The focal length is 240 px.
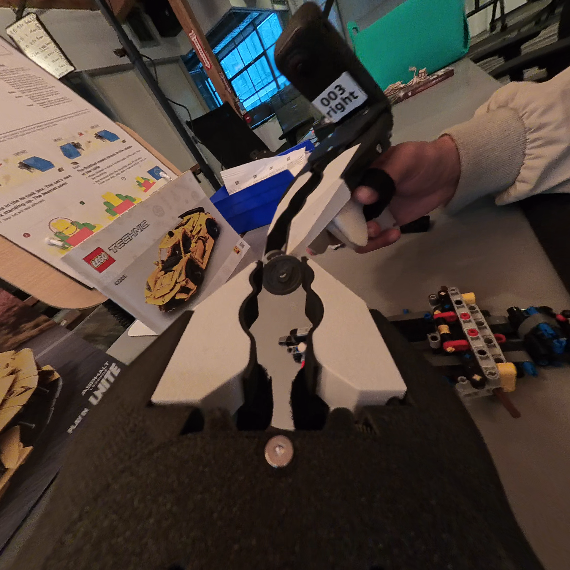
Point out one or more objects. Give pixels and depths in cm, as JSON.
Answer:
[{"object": "dark round wheel hub", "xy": [282, 276], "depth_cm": 15.3}, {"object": "grey table", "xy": [462, 246], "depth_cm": 26.4}, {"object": "instruction booklet", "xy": [154, 256], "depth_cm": 37.0}, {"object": "grey-and-black Technic chassis", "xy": [472, 342], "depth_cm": 16.2}, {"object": "blue bin", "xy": [253, 200], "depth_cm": 55.5}, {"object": "pale sleeve", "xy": [508, 139], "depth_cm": 21.6}]

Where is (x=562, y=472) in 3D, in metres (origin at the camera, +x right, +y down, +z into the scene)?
(0.145, 0.098, 0.125)

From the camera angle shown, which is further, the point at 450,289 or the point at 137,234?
the point at 137,234

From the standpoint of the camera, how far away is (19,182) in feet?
1.096

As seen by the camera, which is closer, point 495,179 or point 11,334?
point 495,179

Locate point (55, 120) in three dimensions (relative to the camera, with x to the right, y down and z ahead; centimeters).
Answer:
(-38.0, -27.3, 39.6)

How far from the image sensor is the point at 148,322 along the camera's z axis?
1.151ft

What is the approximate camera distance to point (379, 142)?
0.166m

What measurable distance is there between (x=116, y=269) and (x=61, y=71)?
259.1 cm

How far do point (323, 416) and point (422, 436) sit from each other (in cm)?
16.2

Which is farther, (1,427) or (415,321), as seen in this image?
(1,427)

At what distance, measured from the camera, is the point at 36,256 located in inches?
12.46

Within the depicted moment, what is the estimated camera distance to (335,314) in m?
0.093

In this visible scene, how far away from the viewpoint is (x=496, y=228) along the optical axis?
10.24 inches

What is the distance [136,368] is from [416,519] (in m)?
0.075

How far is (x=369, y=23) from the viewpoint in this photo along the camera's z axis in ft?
15.819

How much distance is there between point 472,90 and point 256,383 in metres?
0.875

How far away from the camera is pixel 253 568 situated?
1.44 inches
